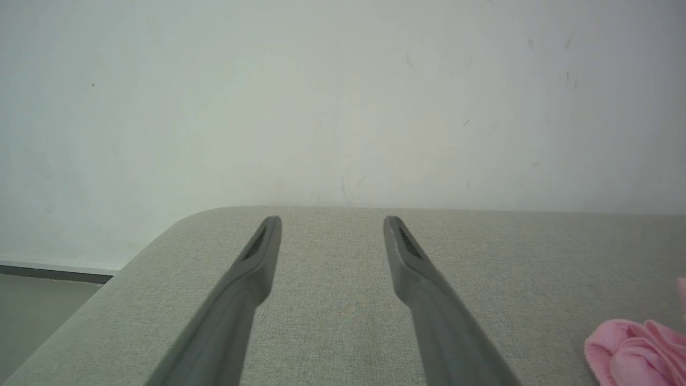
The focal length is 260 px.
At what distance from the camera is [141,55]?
470 mm

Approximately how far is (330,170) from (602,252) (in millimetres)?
431

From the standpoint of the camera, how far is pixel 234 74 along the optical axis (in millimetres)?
478

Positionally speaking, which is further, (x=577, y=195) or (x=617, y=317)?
(x=577, y=195)

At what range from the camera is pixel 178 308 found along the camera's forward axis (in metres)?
0.277

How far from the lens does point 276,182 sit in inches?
22.59

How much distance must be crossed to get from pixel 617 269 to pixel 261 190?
571mm

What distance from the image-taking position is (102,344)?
0.244 metres

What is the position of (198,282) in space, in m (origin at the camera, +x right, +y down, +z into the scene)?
(-0.170, 0.116, 0.311)

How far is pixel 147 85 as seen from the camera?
0.493 meters

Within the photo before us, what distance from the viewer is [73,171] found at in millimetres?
588

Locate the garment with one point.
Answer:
(632, 348)

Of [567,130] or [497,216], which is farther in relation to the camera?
[567,130]

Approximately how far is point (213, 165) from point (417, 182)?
43.6cm

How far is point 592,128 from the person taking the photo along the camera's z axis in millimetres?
479

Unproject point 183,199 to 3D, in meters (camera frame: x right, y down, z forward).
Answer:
(-0.367, 0.034, 0.610)

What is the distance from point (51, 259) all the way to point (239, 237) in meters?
0.792

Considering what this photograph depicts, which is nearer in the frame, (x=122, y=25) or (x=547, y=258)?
(x=547, y=258)
